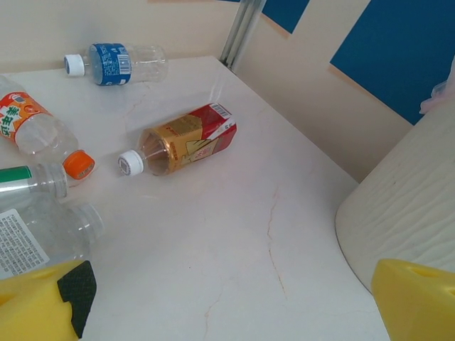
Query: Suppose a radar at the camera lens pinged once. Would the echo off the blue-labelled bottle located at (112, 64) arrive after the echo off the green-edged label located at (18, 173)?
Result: yes
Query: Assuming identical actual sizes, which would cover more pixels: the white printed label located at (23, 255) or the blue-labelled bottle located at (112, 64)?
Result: the white printed label
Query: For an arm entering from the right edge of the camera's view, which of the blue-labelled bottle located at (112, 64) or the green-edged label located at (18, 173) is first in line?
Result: the blue-labelled bottle
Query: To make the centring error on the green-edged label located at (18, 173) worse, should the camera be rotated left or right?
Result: right
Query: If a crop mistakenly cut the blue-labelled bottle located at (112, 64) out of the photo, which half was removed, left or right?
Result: left
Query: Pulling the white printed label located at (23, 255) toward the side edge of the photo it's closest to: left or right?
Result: left
